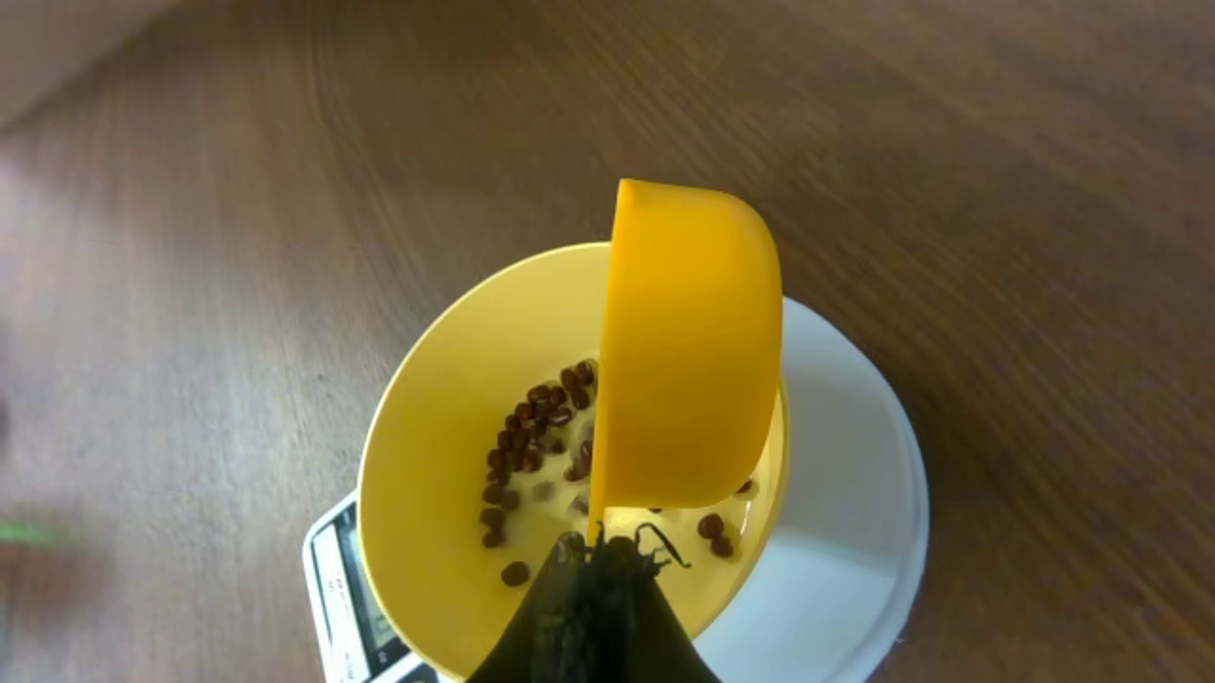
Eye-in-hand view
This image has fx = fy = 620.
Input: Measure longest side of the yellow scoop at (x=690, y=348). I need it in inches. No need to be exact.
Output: I'd say 2 inches.
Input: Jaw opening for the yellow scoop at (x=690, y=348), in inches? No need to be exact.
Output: roughly 1 inch
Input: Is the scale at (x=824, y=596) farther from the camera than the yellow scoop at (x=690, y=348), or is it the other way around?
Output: The scale is farther.
